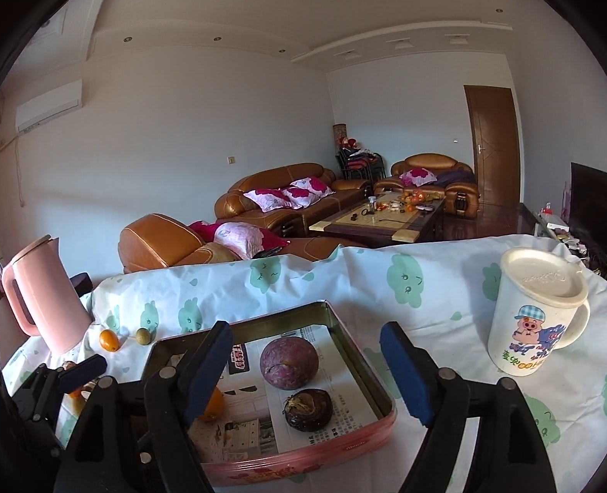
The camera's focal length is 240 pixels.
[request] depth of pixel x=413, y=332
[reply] 22.6 cm
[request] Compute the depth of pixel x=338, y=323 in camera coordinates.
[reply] 20.3 cm
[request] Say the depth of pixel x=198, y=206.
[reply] 249.0 cm
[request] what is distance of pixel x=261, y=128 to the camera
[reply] 302.5 cm
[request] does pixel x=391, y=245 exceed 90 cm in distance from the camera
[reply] yes
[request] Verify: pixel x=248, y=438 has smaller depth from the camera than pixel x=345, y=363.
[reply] yes
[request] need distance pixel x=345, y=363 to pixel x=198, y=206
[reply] 266.2 cm
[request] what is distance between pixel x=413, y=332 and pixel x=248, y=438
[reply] 19.6 cm
